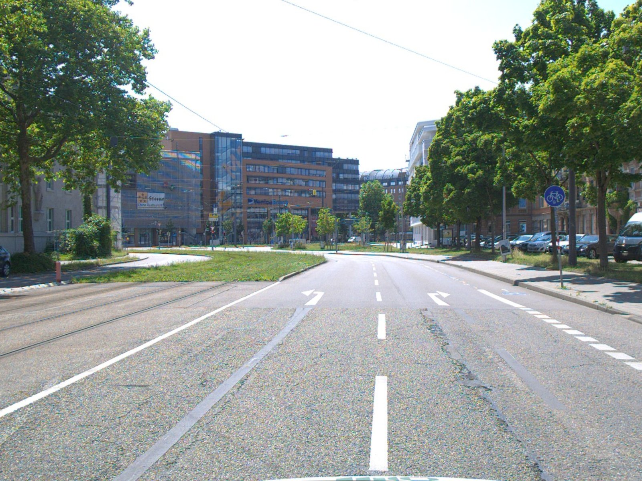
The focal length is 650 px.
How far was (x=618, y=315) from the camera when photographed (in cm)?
1314

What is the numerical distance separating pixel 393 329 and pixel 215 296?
7583 mm

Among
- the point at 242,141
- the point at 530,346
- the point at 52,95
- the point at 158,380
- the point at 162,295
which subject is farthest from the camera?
the point at 52,95

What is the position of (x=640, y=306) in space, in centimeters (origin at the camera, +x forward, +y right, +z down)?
(1374, 693, 137)

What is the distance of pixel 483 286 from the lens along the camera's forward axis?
22.0m

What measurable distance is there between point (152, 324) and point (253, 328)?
1896mm

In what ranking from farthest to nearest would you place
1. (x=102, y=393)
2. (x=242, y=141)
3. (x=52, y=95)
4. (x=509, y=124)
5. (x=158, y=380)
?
(x=52, y=95), (x=242, y=141), (x=509, y=124), (x=158, y=380), (x=102, y=393)

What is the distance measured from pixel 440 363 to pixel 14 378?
189 inches

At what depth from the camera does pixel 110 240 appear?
5309 cm

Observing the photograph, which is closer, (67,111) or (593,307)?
(593,307)

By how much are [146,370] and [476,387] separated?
3.70 m

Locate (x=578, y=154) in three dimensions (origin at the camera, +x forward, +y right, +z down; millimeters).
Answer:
(25191, 10210, -3268)

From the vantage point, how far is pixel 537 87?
19.0 m

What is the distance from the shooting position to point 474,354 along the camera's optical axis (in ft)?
27.6

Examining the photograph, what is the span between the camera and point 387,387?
656cm

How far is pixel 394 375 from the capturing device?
7.12 meters

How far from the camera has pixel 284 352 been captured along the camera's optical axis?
342 inches

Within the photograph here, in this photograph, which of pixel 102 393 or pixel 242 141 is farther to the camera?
pixel 242 141

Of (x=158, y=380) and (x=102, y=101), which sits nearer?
(x=158, y=380)

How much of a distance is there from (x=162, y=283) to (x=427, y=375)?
16.8 metres

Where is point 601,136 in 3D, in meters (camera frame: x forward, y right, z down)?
(22.21, 9.80, -3.49)

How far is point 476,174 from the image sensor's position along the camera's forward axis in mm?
45204

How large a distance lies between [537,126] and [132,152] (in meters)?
26.9
